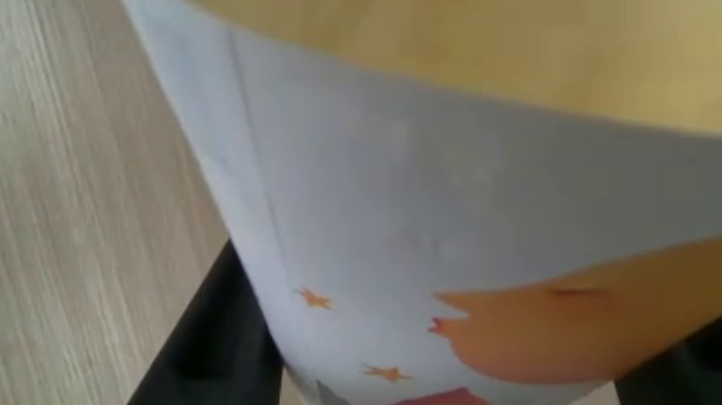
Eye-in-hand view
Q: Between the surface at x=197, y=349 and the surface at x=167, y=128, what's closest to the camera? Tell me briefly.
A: The surface at x=197, y=349.
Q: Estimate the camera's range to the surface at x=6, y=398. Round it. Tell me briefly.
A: About 0.32 metres from the camera.
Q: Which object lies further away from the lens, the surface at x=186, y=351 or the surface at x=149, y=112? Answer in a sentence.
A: The surface at x=149, y=112, it's more distant.
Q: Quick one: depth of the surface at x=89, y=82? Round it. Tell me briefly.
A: Maybe 0.40 metres.
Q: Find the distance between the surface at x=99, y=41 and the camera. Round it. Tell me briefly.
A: Estimated at 0.42 metres.
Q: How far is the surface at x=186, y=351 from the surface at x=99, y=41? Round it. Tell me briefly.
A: approx 0.39 metres
